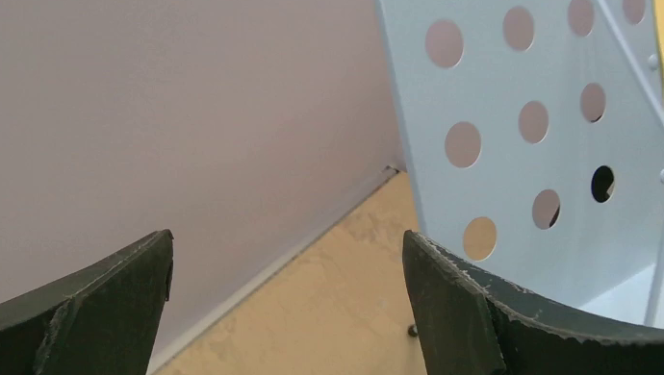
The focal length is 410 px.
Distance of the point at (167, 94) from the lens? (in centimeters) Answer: 48cm
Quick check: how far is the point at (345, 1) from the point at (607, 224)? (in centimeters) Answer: 55cm
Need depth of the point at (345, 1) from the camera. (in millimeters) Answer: 660mm
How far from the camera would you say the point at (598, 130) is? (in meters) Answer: 0.22m
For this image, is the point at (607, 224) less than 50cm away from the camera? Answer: yes
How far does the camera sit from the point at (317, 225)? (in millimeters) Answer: 880mm
